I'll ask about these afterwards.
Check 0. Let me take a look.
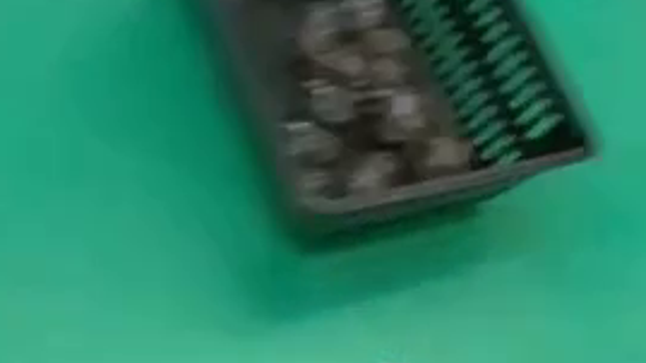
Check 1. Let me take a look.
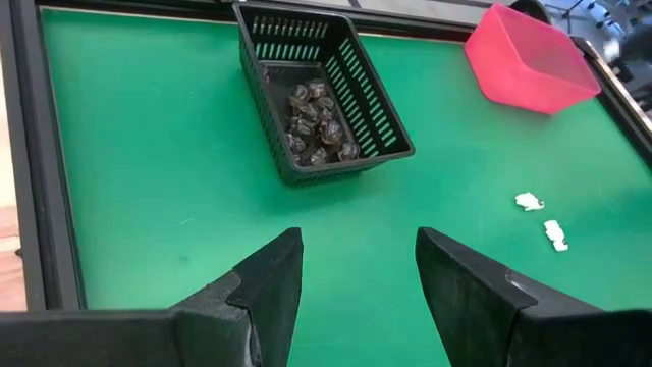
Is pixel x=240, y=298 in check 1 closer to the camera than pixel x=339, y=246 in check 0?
yes
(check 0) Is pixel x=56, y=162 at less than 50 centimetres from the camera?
yes
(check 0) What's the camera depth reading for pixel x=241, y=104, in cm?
25.7 centimetres
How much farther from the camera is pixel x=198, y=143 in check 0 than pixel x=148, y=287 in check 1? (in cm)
8.1 centimetres
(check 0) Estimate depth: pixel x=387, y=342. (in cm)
25.5 centimetres
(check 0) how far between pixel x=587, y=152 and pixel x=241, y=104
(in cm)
11.1 centimetres
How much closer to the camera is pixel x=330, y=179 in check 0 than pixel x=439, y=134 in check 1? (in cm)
10.7 centimetres
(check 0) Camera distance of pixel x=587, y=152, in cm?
24.5 centimetres
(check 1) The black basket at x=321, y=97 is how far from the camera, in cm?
30.2 centimetres
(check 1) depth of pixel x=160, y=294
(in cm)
19.6 centimetres
